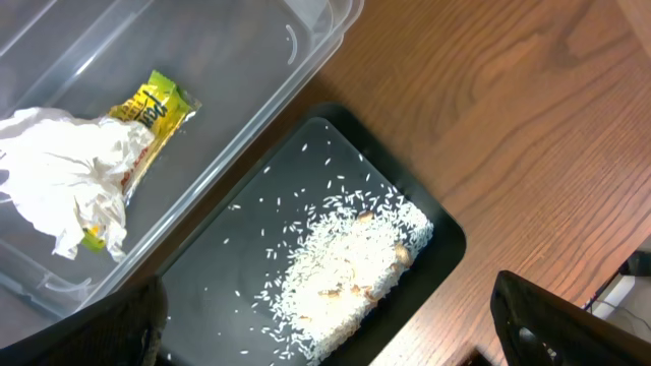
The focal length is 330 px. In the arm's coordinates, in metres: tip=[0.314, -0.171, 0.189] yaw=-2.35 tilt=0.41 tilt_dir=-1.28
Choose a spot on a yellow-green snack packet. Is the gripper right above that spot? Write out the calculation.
Yellow-green snack packet: at (158, 106)
Spot straight below the gripper: (277, 205)
Error right in the picture: about -0.091 m
Error up in the picture: about 0.079 m
Picture right, in the arm's axes = (cos(yaw), sin(yaw)) = (cos(-2.35), sin(-2.35)) = (-0.703, -0.711)
Picture up, in the arm's axes = (-sin(yaw), cos(yaw)) = (0.711, -0.703)
Move = error right * picture right + error up * picture up = -0.091 * (-0.703, -0.711) + 0.079 * (0.711, -0.703) = (0.120, 0.009) m
Target = tip + move = (0.314, -0.171) + (0.120, 0.009) = (0.434, -0.162) m
Distance to move = sqrt(0.120^2 + 0.009^2) = 0.120 m
Lined up (within 0.02 m)? 0.120 >= 0.02, so no
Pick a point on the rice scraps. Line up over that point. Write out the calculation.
Rice scraps: at (346, 265)
Spot straight below the gripper: (277, 205)
Error right in the picture: about 0.063 m
Error up in the picture: about -0.060 m
Picture right, in the arm's axes = (cos(yaw), sin(yaw)) = (cos(-2.35), sin(-2.35)) = (-0.703, -0.711)
Picture up, in the arm's axes = (-sin(yaw), cos(yaw)) = (0.711, -0.703)
Move = error right * picture right + error up * picture up = 0.063 * (-0.703, -0.711) + (-0.060) * (0.711, -0.703) = (-0.087, -0.003) m
Target = tip + move = (0.314, -0.171) + (-0.087, -0.003) = (0.227, -0.174) m
Distance to move = sqrt((-0.087)^2 + (-0.003)^2) = 0.087 m
Lined up to begin with (within 0.02 m)? 0.087 >= 0.02, so no
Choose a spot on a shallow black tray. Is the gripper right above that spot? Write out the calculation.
Shallow black tray: at (435, 241)
Spot straight below the gripper: (277, 205)
Error right in the picture: about 0.152 m
Error up in the picture: about -0.041 m
Picture right, in the arm's axes = (cos(yaw), sin(yaw)) = (cos(-2.35), sin(-2.35)) = (-0.703, -0.711)
Picture up, in the arm's axes = (-sin(yaw), cos(yaw)) = (0.711, -0.703)
Move = error right * picture right + error up * picture up = 0.152 * (-0.703, -0.711) + (-0.041) * (0.711, -0.703) = (-0.136, -0.079) m
Target = tip + move = (0.314, -0.171) + (-0.136, -0.079) = (0.178, -0.250) m
Distance to move = sqrt((-0.136)^2 + (-0.079)^2) = 0.157 m
Lined up (within 0.02 m)? 0.157 >= 0.02, so no
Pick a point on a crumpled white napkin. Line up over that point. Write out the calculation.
Crumpled white napkin: at (71, 173)
Spot straight below the gripper: (277, 205)
Error right in the picture: about -0.141 m
Error up in the picture: about 0.030 m
Picture right, in the arm's axes = (cos(yaw), sin(yaw)) = (cos(-2.35), sin(-2.35)) = (-0.703, -0.711)
Picture up, in the arm's axes = (-sin(yaw), cos(yaw)) = (0.711, -0.703)
Move = error right * picture right + error up * picture up = -0.141 * (-0.703, -0.711) + 0.030 * (0.711, -0.703) = (0.120, 0.079) m
Target = tip + move = (0.314, -0.171) + (0.120, 0.079) = (0.434, -0.092) m
Distance to move = sqrt(0.120^2 + 0.079^2) = 0.144 m
Lined up to begin with (within 0.02 m)? 0.144 >= 0.02, so no
